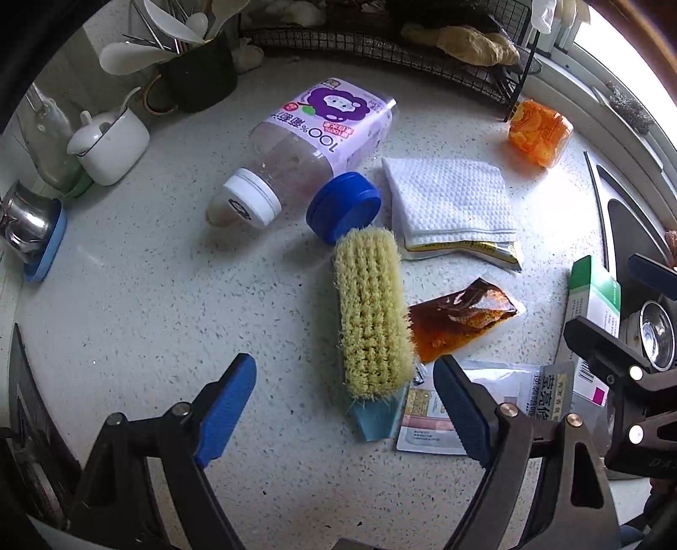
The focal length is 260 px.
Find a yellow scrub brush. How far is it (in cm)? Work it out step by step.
Pixel: (371, 313)
Endpoints: (364, 228), (383, 398)
Size in the image = √((383 − 364)² + (398 − 228)²) = 171 px
True size ≈ 8.9 cm
Depth = focal length × true size / size in the image = 260 × 8.9 / 171 = 13.5 cm
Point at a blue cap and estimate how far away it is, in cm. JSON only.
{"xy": [344, 206], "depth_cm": 13.0}
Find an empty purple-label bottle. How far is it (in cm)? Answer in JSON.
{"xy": [313, 140], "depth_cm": 12.9}
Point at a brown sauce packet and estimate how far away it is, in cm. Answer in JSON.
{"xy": [457, 322], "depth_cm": 13.7}
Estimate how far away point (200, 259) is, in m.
0.16
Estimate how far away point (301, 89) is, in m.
0.22
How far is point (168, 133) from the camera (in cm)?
21.4
